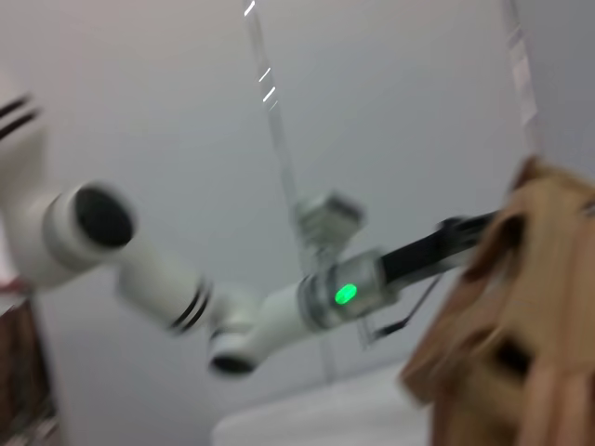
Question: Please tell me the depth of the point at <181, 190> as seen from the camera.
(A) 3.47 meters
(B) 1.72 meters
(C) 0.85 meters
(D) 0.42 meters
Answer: (C)

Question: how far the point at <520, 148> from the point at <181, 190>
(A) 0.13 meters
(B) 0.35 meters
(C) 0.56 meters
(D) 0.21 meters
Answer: (C)

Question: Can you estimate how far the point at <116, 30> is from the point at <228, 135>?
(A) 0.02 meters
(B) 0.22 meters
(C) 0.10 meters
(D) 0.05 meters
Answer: (B)

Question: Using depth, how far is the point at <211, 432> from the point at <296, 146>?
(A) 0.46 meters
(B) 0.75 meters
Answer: (A)

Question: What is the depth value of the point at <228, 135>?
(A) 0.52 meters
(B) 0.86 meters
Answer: (B)

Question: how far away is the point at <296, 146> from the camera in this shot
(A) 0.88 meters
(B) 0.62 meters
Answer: (A)

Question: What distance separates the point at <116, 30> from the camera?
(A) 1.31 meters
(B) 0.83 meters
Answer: (B)

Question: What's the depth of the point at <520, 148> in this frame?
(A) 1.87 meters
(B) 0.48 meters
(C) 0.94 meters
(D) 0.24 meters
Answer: (C)

